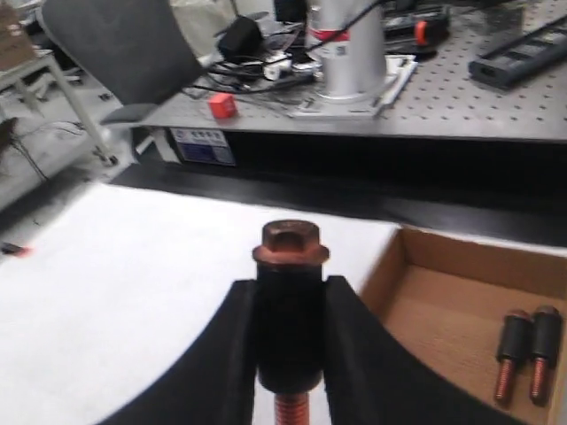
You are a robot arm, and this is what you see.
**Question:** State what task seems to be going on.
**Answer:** The gripper seems to be moving black and copper-colored parts into or out of a brown box.

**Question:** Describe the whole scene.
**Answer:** A dark gripper holds an upright black and copper-colored part over a white surface. To the right is an open brown box with two similar-looking black and copper-colored parts inside. Behind them is a raised metal surface with holes, holding a white robot-like base, cables and other equipment, and a dark chair is at the upper left.

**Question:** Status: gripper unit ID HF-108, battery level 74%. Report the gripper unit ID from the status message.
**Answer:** HF-108

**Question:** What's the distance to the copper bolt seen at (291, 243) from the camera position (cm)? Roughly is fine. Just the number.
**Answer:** 11

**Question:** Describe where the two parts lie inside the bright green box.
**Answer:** The box is brown, not bright green, and the two parts lie toward its right side.

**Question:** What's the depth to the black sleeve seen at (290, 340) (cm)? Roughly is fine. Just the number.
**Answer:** 11

